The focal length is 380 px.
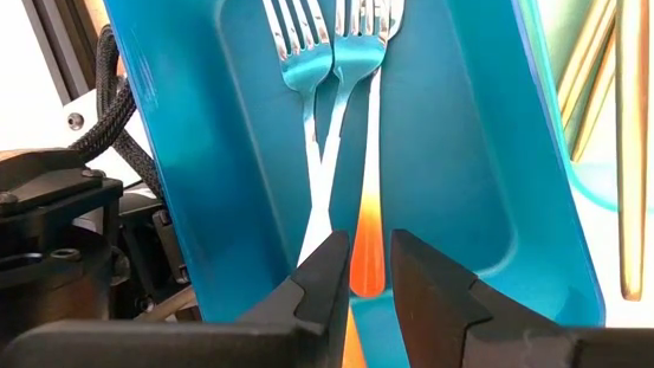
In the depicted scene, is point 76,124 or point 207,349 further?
point 76,124

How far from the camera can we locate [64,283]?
74 mm

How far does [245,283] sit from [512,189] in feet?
0.402

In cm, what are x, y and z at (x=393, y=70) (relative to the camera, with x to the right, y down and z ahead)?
(3.1, -5.3, 17.6)

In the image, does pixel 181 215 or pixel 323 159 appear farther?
pixel 323 159

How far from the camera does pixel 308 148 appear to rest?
18.7 centimetres

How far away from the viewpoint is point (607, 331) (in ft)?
0.114

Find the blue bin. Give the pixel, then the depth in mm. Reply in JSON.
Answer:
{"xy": [447, 152], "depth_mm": 175}

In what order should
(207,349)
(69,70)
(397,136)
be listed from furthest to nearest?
1. (69,70)
2. (397,136)
3. (207,349)

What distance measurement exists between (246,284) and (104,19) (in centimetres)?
17.2

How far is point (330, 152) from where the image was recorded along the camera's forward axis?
184 mm

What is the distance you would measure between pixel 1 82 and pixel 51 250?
0.238 m

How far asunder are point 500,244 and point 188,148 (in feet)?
0.471

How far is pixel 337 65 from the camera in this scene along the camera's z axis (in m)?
0.174

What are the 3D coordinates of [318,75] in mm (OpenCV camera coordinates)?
(-4, -50, 176)

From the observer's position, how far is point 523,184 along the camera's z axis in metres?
0.149

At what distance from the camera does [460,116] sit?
17.1cm

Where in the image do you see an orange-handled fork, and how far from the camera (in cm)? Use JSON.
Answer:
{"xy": [373, 139], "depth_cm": 18.0}

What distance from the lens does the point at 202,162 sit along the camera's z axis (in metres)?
0.164
